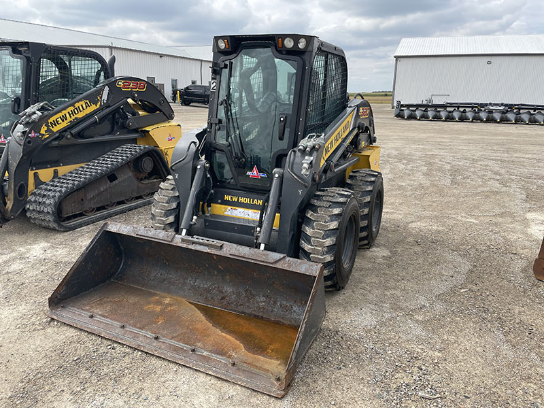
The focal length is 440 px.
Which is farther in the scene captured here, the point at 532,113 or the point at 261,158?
the point at 532,113

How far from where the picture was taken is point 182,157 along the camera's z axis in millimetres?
4465

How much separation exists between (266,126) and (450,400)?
9.26ft

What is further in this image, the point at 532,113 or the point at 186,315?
the point at 532,113

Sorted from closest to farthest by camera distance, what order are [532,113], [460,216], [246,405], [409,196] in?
[246,405], [460,216], [409,196], [532,113]

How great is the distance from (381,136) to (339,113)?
13030mm

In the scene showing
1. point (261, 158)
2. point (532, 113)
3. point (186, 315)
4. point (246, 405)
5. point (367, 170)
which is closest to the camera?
point (246, 405)

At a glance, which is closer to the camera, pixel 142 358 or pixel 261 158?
pixel 142 358

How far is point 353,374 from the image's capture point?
3121mm

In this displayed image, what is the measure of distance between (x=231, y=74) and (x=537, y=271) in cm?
381

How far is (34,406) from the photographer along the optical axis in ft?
9.21

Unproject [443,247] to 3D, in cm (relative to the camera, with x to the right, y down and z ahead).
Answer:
(219, 55, 566)

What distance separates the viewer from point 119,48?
32438 millimetres

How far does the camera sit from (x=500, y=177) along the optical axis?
32.8 feet

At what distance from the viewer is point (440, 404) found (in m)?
2.84

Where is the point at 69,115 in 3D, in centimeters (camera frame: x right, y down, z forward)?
(-293, -129, 641)

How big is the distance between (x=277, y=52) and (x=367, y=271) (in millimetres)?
2490

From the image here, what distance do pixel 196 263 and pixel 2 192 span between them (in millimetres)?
3585

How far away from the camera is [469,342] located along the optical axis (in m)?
3.54

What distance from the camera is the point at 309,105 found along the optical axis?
14.1ft

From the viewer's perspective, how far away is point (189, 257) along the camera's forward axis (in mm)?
3953

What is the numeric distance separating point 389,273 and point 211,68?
9.54ft

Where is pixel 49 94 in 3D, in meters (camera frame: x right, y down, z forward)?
(-3.41, -1.68, 6.77)
